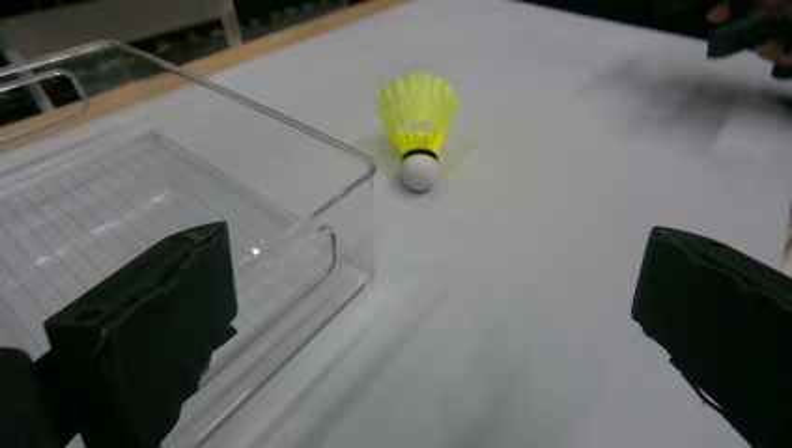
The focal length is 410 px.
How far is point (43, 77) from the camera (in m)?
0.276
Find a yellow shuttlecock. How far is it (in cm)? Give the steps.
Location: (417, 99)
Endpoints: (408, 76), (438, 168)
Size in pixels = √((438 − 408)² + (168 − 76)²) = 97 px
Physical size ≈ 7.3 cm
Distance from the camera = focal length × physical size ÷ size in pixels = 410 × 7.3 ÷ 97 = 30.9 cm
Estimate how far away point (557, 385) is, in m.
0.195
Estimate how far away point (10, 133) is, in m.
0.326
